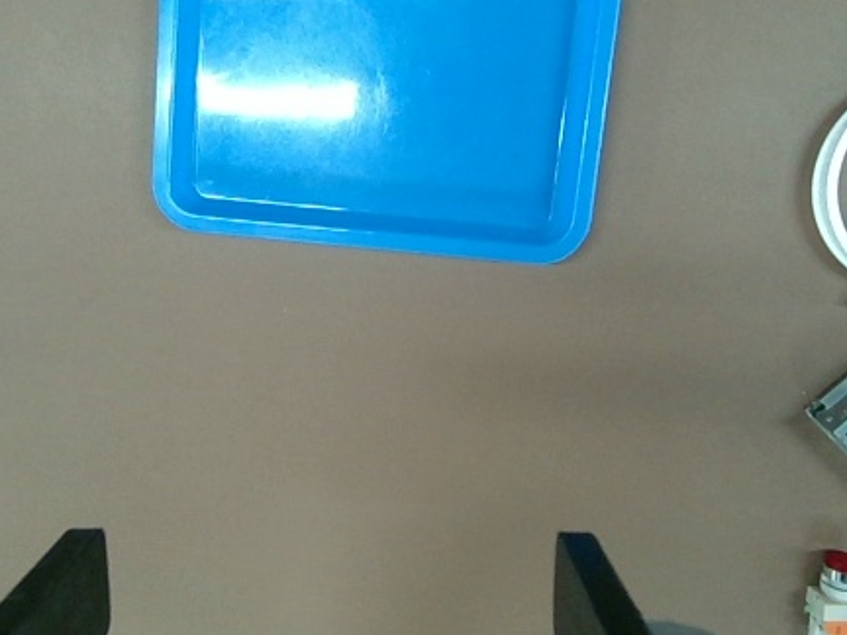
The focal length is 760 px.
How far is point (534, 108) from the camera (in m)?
0.583
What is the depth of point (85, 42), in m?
0.591
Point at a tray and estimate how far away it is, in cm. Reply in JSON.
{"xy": [387, 48], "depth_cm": 58.1}
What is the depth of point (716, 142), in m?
0.580
